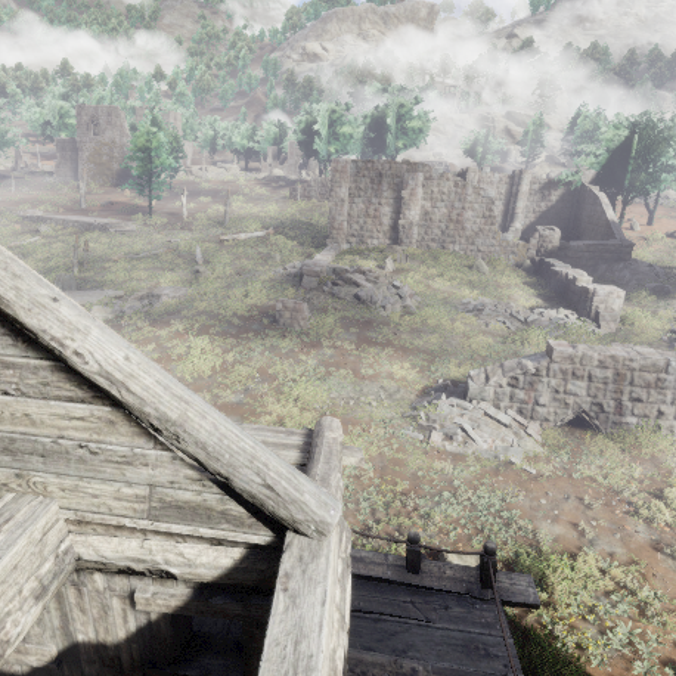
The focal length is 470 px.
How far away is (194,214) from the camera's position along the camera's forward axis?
49.4m

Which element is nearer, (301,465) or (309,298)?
(301,465)

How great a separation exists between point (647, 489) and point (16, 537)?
13913mm

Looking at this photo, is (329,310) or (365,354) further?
(329,310)

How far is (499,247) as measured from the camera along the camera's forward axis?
32.8 metres

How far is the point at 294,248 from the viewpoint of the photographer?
34.9m

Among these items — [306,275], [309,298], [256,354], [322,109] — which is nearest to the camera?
[256,354]

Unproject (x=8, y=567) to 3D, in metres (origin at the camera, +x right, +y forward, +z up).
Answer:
(-2.55, 3.71, -1.75)

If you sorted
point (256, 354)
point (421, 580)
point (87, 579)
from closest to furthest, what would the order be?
point (87, 579)
point (421, 580)
point (256, 354)

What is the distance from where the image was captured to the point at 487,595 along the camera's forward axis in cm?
769

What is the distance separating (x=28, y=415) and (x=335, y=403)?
12.0 meters

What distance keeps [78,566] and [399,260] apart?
2543 cm

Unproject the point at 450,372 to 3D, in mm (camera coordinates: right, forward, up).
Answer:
(4240, 18451, -1204)

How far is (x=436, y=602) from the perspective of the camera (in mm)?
7566

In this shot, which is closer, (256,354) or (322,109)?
(256,354)

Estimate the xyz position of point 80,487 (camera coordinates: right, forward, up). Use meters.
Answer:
(-2.28, 4.21, -1.30)

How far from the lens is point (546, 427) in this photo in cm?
1513

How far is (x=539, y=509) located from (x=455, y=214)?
79.5 ft

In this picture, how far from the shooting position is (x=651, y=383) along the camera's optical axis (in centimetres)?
1443

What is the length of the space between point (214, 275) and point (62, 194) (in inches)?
1805

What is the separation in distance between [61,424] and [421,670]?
5.58 m

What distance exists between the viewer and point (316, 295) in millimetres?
22752

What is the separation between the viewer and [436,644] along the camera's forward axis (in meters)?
7.02
